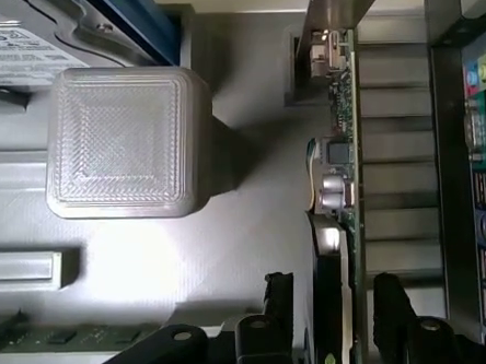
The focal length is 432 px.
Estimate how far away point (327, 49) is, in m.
0.156
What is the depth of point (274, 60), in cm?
22.5
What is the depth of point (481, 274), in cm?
20.1
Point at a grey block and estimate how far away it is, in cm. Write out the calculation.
Position in the image: (126, 142)
Opposite edges: (48, 142), (212, 142)
Apparent size = 212 - 48 = 164 px
Real size ~ 3.0 cm
Distance = focal length * real size / apparent size = 432 * 3.0 / 164 = 7.9 cm
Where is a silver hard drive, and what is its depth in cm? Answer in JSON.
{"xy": [4, 42], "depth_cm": 13.6}
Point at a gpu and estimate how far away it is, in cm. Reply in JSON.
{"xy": [352, 142], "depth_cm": 14.4}
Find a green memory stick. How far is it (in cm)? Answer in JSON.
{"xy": [47, 335], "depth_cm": 19.6}
